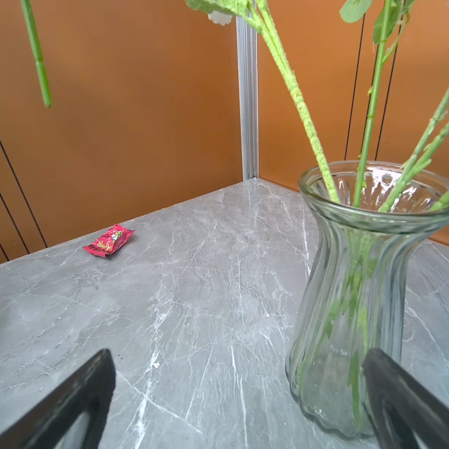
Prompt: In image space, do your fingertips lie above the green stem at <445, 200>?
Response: No.

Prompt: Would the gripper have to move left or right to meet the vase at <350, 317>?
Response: The vase is positioned to the gripper's right.

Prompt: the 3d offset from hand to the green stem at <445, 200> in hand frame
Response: In gripper coordinates, the offset from the fingertips to the green stem at <445, 200> is 5 inches to the right, 1 inch up and 3 inches forward.

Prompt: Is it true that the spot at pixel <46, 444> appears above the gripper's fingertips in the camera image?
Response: No.

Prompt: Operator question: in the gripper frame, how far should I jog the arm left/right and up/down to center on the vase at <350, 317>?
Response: The alignment correction needed for the vase at <350, 317> in the end effector's frame is 3 inches to the right and 2 inches down.

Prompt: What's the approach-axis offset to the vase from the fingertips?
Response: The forward offset of the vase from the gripper's fingertips along the tool axis is 3 inches.

